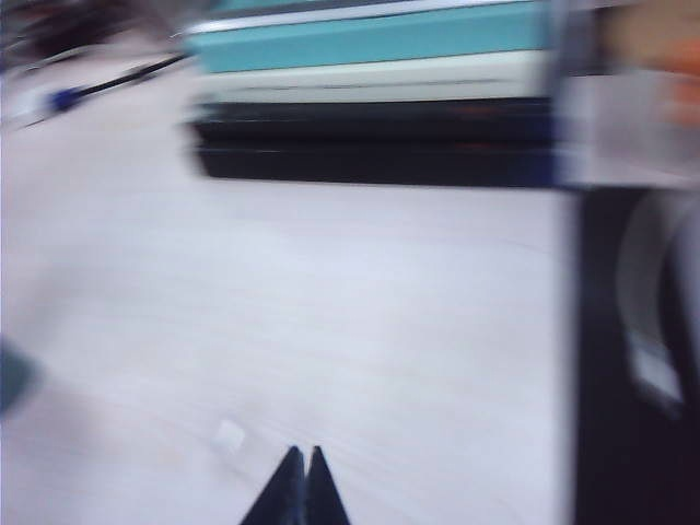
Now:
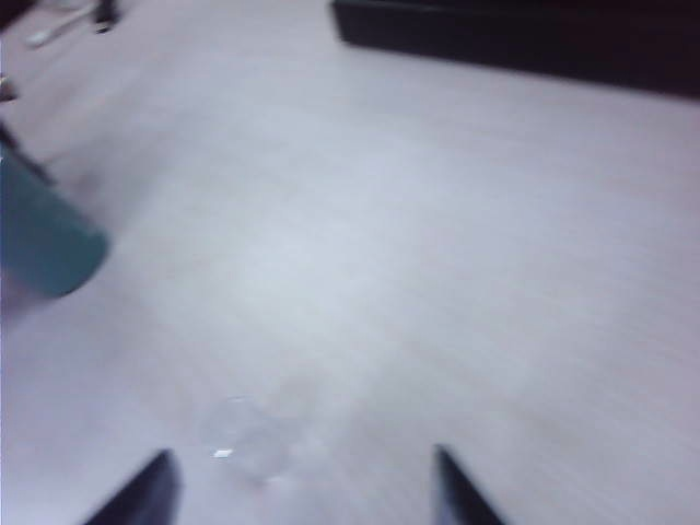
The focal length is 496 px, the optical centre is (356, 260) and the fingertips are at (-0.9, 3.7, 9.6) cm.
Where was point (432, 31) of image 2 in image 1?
[275, 164]
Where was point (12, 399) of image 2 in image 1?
out of view
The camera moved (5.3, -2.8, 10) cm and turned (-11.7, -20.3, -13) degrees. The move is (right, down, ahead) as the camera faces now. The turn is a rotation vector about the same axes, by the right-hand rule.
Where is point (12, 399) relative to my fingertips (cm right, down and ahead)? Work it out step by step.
Same point in image 1: out of view, so can't triangulate
Depth by eye ≈ 23.7 cm
Right of the camera = (x - centre x) * depth / focal length = (12 - 356) * 23.7 / 496 = -16.4 cm
Down from the camera = (y - centre y) * depth / focal length = (399 - 260) * 23.7 / 496 = 6.6 cm
From the fingertips = (right, down, depth) - fingertips = (-16.4, 6.6, 23.7) - (-0.9, 3.7, 9.6) = (-15.5, 2.9, 14.1) cm
If I closed now, would that point be between the fingertips? no
